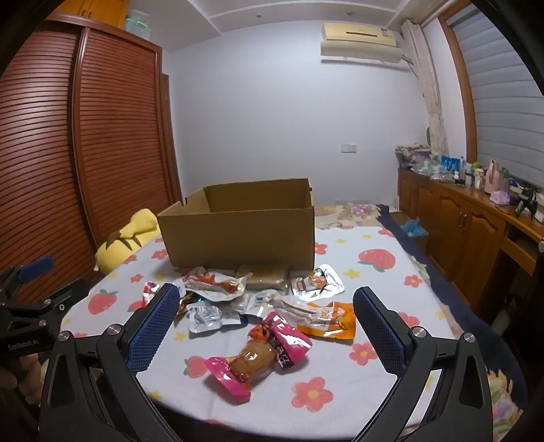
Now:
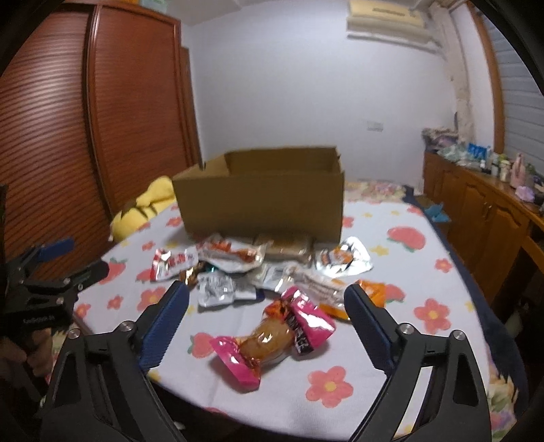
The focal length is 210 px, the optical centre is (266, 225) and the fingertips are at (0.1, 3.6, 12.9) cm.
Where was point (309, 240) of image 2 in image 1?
[285, 269]
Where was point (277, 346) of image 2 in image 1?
[262, 363]
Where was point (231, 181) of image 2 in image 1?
[212, 217]
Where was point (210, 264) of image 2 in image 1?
[197, 295]
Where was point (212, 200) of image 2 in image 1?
[195, 236]
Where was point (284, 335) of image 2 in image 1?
[268, 354]
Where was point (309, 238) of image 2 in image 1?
[285, 267]
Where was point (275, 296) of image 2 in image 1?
[257, 320]
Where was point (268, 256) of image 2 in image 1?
[249, 286]
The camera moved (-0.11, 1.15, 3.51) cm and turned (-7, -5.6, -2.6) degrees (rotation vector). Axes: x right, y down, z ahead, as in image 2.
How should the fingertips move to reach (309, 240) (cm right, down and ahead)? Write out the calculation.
Same point in image 1: (285, 269)
Lens distortion: small
With the camera's turn undone = (285, 269) rotated by (7, 5.6, 2.6) degrees = (304, 244)
Disparity in x = 304 - 309 = -5 px, too small to triangulate
Estimated depth ~ 31.9 cm
Right of the camera = (x - centre x) * depth / focal length = (309 - 266) * 31.9 / 210 = 6.5 cm
Down from the camera = (y - centre y) * depth / focal length = (240 - 225) * 31.9 / 210 = 2.3 cm
Offset = (right, down, depth) - fingertips = (6.5, 2.3, 31.9) - (0.1, 3.6, 12.9) = (6.4, -1.3, 19.0) cm
Between the fingers? no
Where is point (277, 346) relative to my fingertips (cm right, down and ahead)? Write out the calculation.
Same point in image 1: (262, 363)
Lens distortion: too large to triangulate
Estimated depth ~ 16.6 cm
Right of the camera ~ 1.0 cm
Down from the camera ~ 11.0 cm
Offset = (right, down, depth) - fingertips = (1.0, 11.0, 16.6) - (0.1, 3.6, 12.9) = (0.9, 7.4, 3.7) cm
Between the fingers? no
